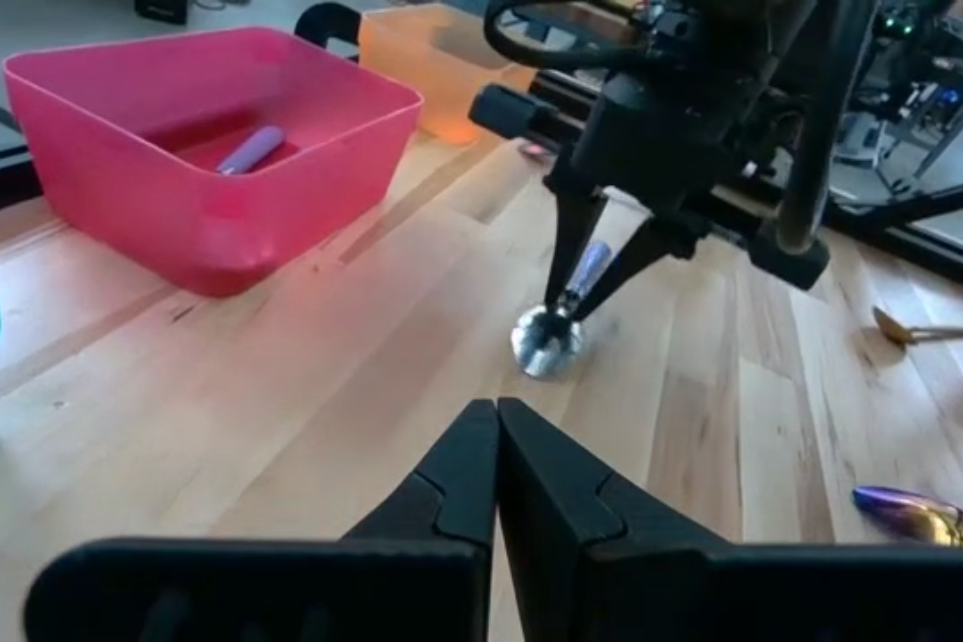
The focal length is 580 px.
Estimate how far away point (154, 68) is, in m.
0.314
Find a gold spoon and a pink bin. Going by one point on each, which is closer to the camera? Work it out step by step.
Gold spoon: pixel (905, 336), depth ≈ 42.6 cm
Pink bin: pixel (136, 109), depth ≈ 31.5 cm
Depths: 31.5 < 42.6
Closer to the camera: pink bin
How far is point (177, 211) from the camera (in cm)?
23.1
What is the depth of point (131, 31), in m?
2.940
